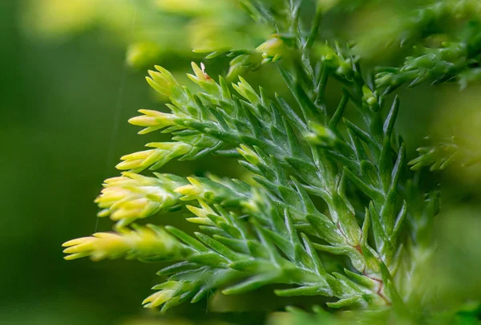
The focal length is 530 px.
[INFO] real length of the yellow-green new growth at x=125, y=245: 1.4 centimeters.
[INFO] the yellow-green new growth at x=125, y=245 real width: 0.4 centimeters.
